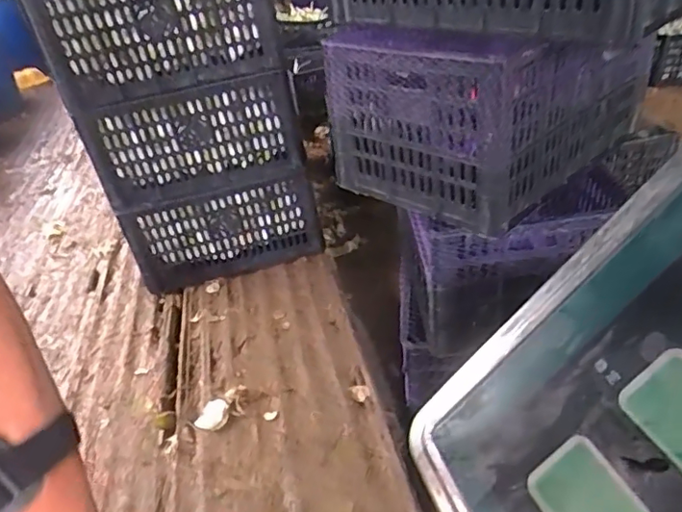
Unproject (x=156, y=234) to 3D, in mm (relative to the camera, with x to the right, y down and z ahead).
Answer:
(-416, -49, 1258)

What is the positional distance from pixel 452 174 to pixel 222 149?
62.4cm

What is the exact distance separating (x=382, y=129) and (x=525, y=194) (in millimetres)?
215

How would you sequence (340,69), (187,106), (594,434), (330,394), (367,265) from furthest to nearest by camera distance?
(367,265) > (187,106) > (330,394) > (340,69) > (594,434)

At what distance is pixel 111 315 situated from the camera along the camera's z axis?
1298 millimetres

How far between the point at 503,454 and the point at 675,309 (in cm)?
6.2

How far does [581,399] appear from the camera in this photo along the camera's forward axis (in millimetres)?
153

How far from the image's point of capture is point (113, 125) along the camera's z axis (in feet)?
3.669

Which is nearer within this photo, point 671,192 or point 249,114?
point 671,192

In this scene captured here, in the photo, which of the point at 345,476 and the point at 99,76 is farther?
the point at 99,76

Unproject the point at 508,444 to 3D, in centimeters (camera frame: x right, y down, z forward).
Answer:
(4.9, 5.5, 16.4)

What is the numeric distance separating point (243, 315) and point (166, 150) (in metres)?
0.386

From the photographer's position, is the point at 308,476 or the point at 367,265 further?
the point at 367,265

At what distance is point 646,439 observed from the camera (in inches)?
5.42

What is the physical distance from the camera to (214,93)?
44.35 inches

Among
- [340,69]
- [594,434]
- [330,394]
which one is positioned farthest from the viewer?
[330,394]

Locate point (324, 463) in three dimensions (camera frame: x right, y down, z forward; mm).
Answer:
(-25, 313, 845)

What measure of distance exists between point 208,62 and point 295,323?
21.93 inches

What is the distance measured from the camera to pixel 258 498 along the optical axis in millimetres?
835

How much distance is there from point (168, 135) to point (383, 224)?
662 millimetres

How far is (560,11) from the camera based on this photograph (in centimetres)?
61.7

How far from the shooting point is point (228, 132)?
1177 mm

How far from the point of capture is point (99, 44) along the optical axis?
3.353 feet
